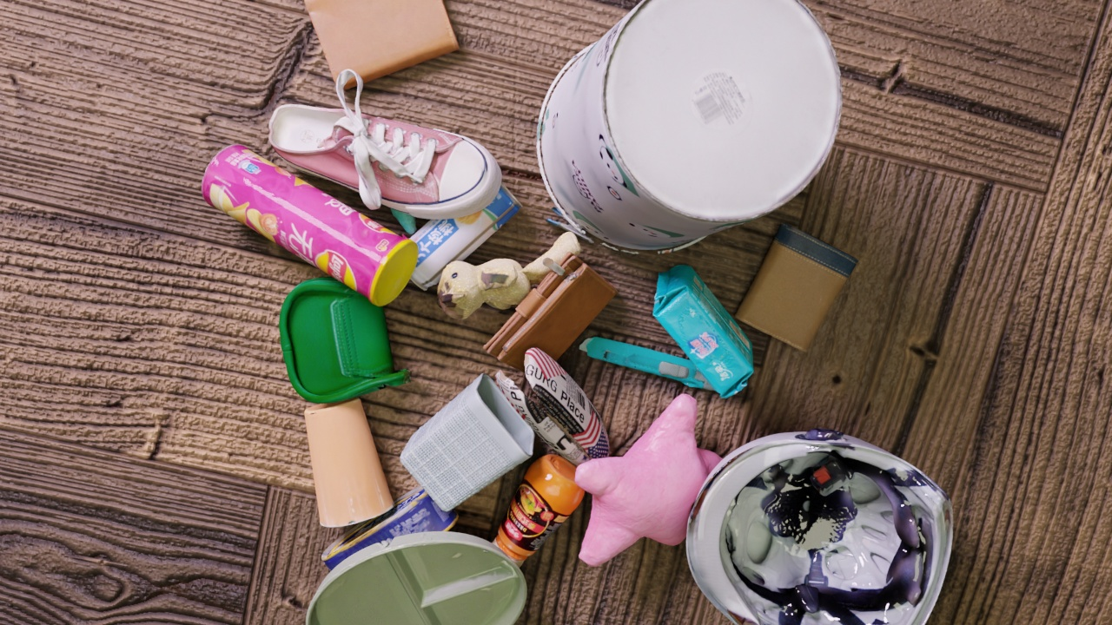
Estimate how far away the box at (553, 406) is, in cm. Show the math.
Endpoints: (524, 353), (603, 457)
Physical size ≈ 13.4 cm
Apparent size = sqrt((603 - 524)^2 + (457 - 353)^2) = 131 px
Focal length ≈ 800 px
Distance from the camera = focal length * physical size / apparent size = 800 * 13.4 / 131 = 81.8 cm
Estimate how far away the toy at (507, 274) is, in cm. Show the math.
Endpoints: (436, 289), (581, 251)
Physical size ≈ 15.2 cm
Apparent size = sqrt((581 - 436)^2 + (289 - 251)^2) = 150 px
Distance from the camera = focal length * physical size / apparent size = 800 * 15.2 / 150 = 81.1 cm
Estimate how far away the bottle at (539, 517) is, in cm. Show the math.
Endpoints: (574, 465), (498, 547)
Physical size ≈ 12.1 cm
Apparent size = sqrt((574 - 498)^2 + (547 - 465)^2) = 112 px
Distance from the camera = focal length * physical size / apparent size = 800 * 12.1 / 112 = 86.4 cm
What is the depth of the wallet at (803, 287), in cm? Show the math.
Endpoints: (820, 240), (771, 336)
Physical size ≈ 11.5 cm
Apparent size = sqrt((820 - 771)^2 + (336 - 240)^2) = 108 px
Distance from the camera = focal length * physical size / apparent size = 800 * 11.5 / 108 = 85.2 cm
